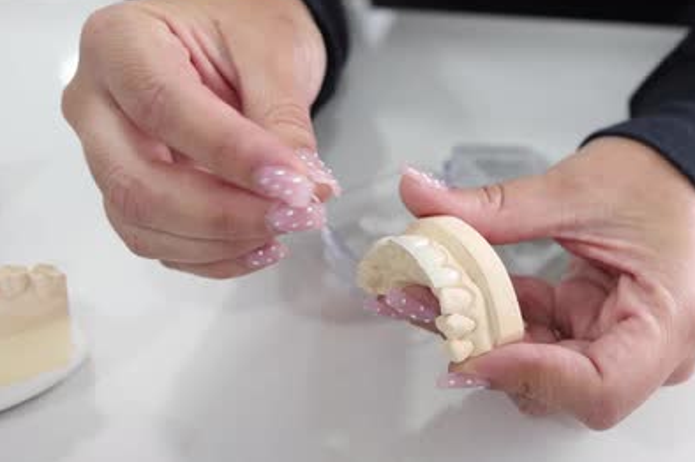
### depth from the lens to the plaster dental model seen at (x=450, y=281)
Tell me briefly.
Roughly 16.5 inches.

